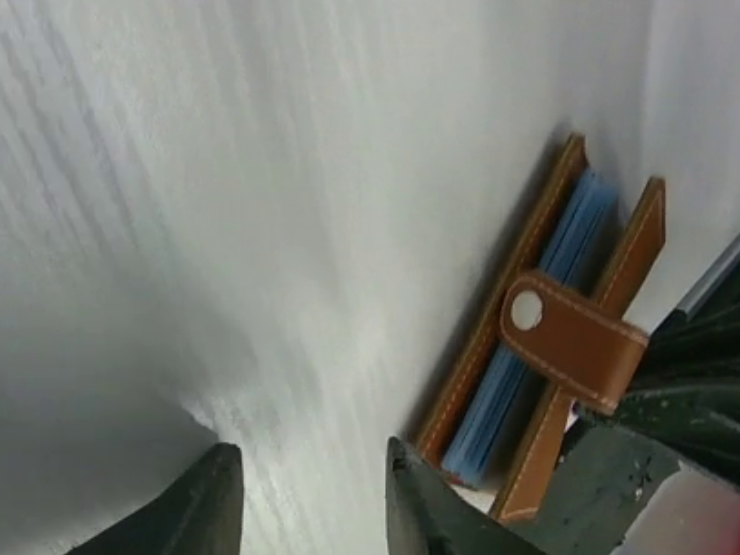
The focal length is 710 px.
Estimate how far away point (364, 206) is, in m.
0.153
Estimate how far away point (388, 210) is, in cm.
15.8
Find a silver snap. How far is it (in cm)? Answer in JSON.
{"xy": [526, 312], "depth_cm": 18.7}
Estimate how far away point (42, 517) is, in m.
0.125
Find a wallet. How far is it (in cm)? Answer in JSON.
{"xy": [571, 339], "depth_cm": 17.6}
